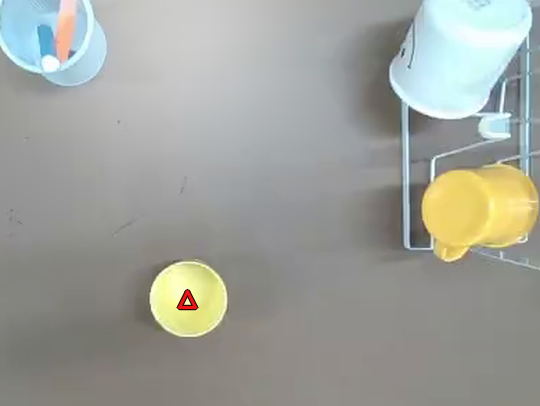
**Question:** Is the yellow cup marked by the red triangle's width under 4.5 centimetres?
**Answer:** no

